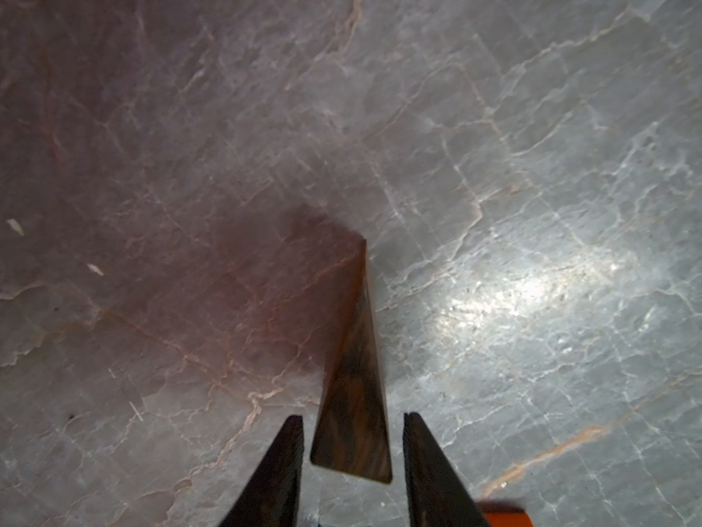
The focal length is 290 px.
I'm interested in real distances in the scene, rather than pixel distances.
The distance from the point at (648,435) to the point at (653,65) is 0.121 metres.
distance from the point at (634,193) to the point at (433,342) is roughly 0.075 metres
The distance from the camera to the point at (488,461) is 0.120 metres.
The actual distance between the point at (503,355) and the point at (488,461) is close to 0.046 metres.
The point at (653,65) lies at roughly 0.079 metres from the camera.
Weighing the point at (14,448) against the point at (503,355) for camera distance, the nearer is the point at (503,355).
